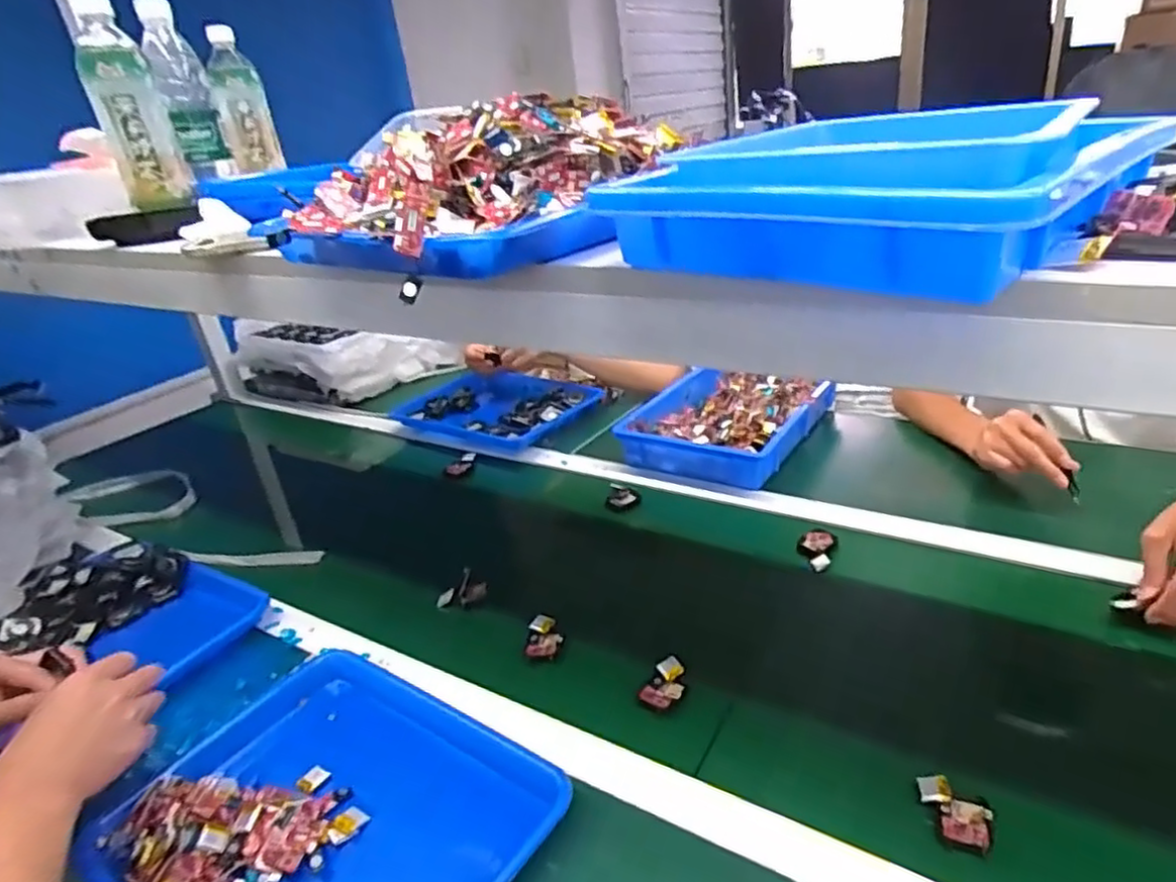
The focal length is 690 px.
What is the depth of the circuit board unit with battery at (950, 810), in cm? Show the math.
Endpoints: (915, 784), (993, 835)
Actual size ≈ 6.9 cm
Size in the image = √((993 - 915)² + (835 - 784)²) = 93 px
Distance from the camera = focal length · actual size / size in the image = 690 · 6.9 / 93 = 51.2 cm
